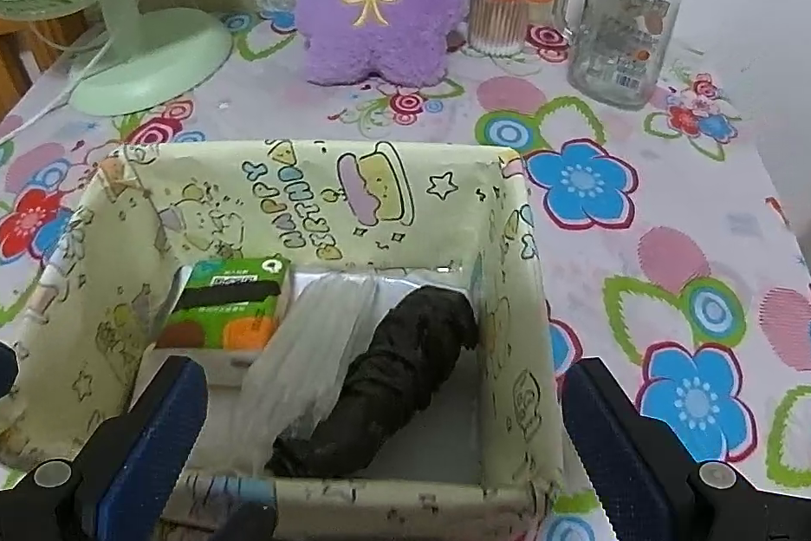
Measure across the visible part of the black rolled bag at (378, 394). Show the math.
Real size ≈ 3.4 cm
Edge pixels: (348, 368), (410, 422)
Size in the image = √((410 − 348)² + (422 − 368)²) = 82 px
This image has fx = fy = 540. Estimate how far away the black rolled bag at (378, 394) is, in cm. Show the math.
Depth = focal length × real size ÷ size in the image = 540 × 3.4 ÷ 82 = 22.4 cm
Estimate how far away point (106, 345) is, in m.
0.22
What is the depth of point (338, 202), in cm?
25.2
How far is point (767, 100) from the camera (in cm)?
51.7
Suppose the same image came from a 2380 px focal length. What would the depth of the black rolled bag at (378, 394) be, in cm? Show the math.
Depth = focal length × real size ÷ size in the image = 2380 × 3.4 ÷ 82 = 98.7 cm
